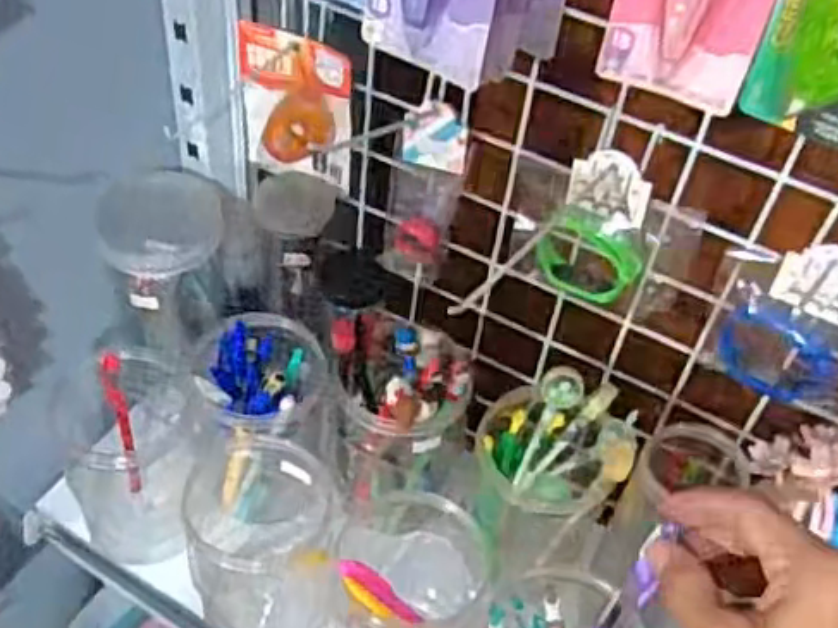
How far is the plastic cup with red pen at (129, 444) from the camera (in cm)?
73.6
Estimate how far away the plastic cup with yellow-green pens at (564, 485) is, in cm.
70.1
